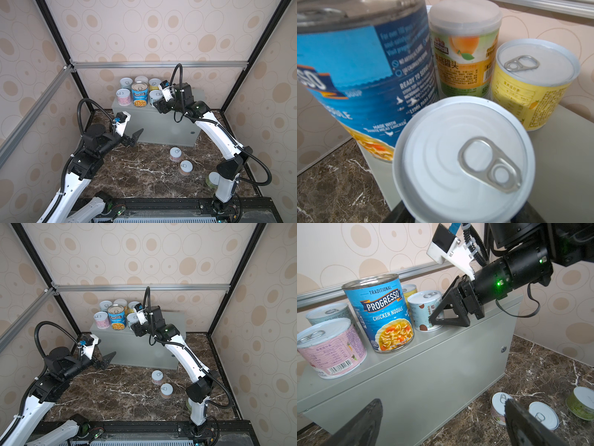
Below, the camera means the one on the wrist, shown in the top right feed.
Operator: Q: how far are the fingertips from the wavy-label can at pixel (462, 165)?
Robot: Around 0.039 meters, I'd say.
